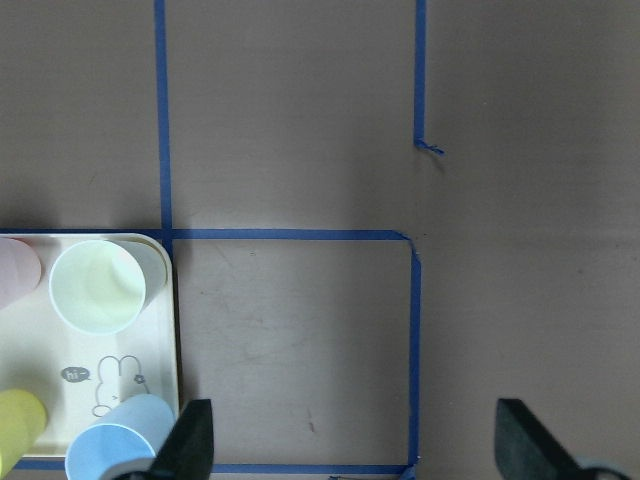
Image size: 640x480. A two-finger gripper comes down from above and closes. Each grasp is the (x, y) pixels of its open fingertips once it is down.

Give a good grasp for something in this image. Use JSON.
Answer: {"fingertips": [[87, 234], [133, 329]]}

